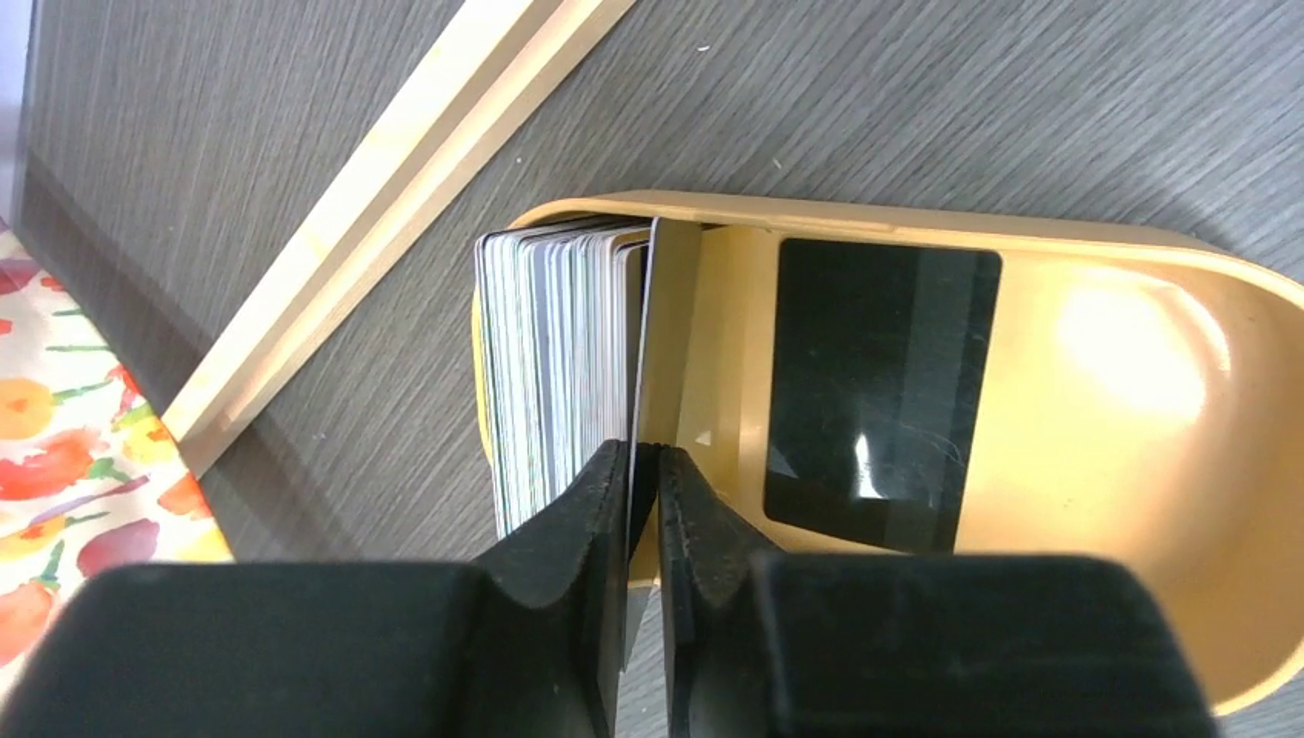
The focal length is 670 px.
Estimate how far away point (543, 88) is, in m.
0.187
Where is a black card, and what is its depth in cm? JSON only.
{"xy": [877, 394], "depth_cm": 17.4}
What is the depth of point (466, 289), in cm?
23.8
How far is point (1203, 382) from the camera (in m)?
0.144
